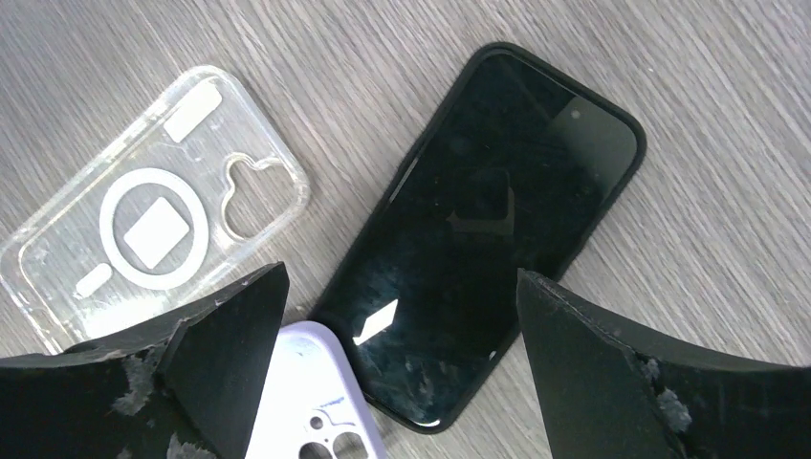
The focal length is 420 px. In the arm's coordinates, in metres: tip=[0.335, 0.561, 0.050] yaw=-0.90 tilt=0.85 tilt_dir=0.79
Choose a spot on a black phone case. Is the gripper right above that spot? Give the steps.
Black phone case: pixel (496, 48)
Spot straight below the gripper: (406, 270)
Offset right in the picture ~ 0.036 m
Offset up in the picture ~ 0.087 m
Picture right, in the arm's axes = (cos(yaw), sin(yaw)) = (cos(-0.90), sin(-0.90)) = (0.622, -0.783)
Picture up, in the arm's axes = (-sin(yaw), cos(yaw)) = (0.783, 0.622)
Move = offset right * picture right + offset up * picture up = 0.036 * (0.622, -0.783) + 0.087 * (0.783, 0.622) = (0.091, 0.026) m
New position = tip + move = (0.335, 0.561) + (0.091, 0.026) = (0.426, 0.587) m
Length of the move = sqrt(0.091**2 + 0.026**2) = 0.095 m
Lined up (within 0.02 m)? 0.095 >= 0.02, so no
